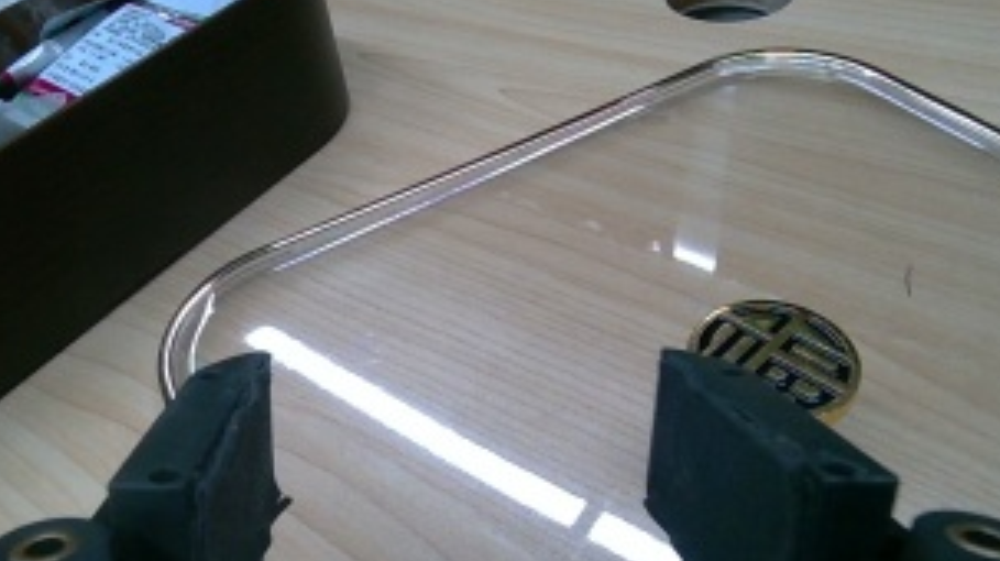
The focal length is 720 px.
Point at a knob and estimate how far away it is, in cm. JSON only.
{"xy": [777, 351], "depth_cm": 14.8}
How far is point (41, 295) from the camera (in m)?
0.21
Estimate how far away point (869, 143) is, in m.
0.23
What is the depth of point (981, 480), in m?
0.15
